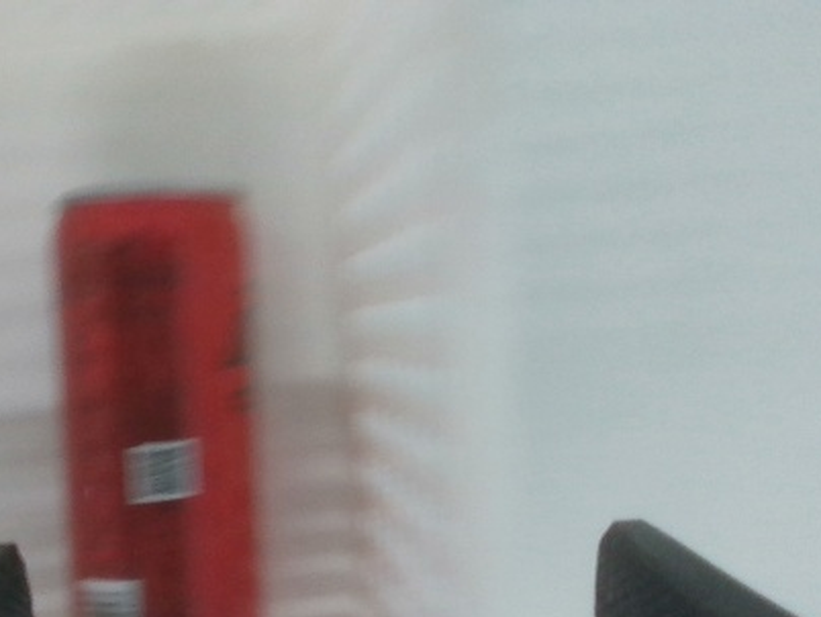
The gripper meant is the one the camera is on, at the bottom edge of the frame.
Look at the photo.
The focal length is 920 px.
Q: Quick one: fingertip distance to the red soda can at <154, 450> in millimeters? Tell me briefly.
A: Something like 107 millimetres.
